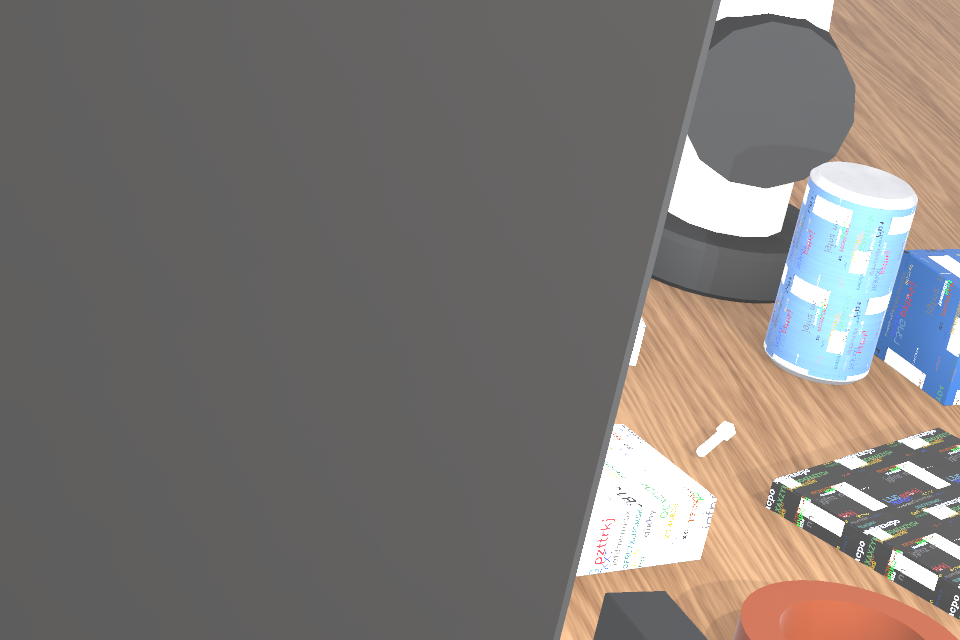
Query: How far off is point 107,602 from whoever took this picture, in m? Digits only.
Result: 0.94
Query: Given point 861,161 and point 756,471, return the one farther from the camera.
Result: point 861,161
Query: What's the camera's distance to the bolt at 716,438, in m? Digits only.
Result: 1.49
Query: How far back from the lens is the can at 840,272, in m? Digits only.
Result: 1.59
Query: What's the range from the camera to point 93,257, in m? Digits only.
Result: 0.90
